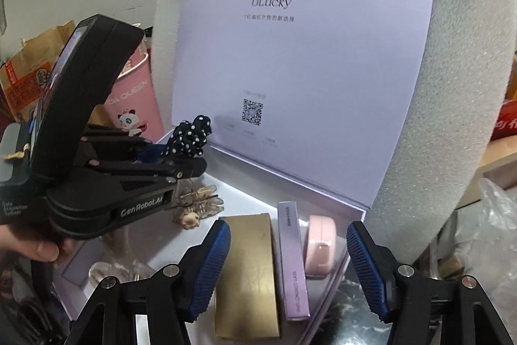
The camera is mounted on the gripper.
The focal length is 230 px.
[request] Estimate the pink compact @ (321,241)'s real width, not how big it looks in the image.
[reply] 2.1 cm.
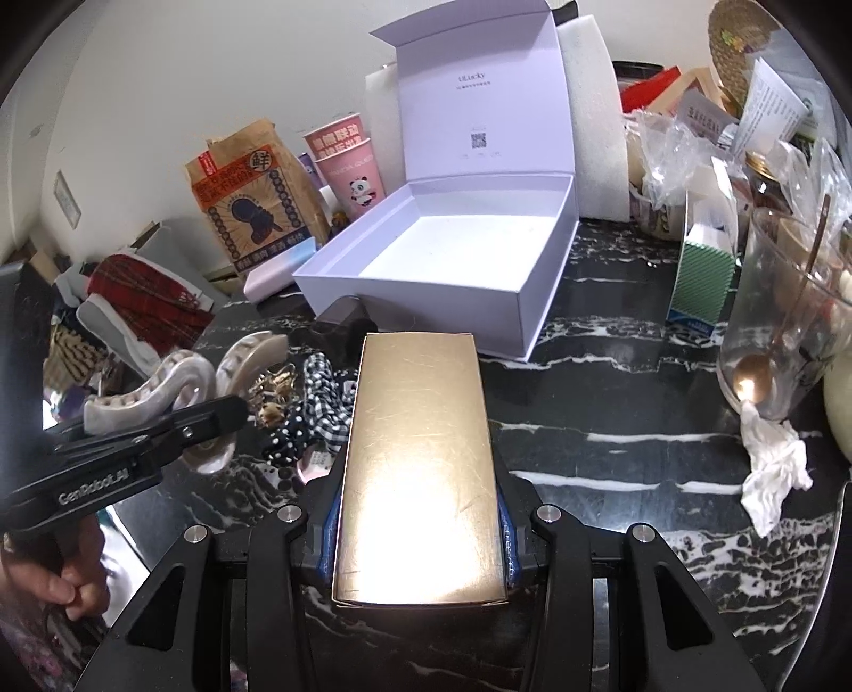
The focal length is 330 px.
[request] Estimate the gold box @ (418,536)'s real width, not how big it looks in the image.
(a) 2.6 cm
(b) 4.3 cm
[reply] b
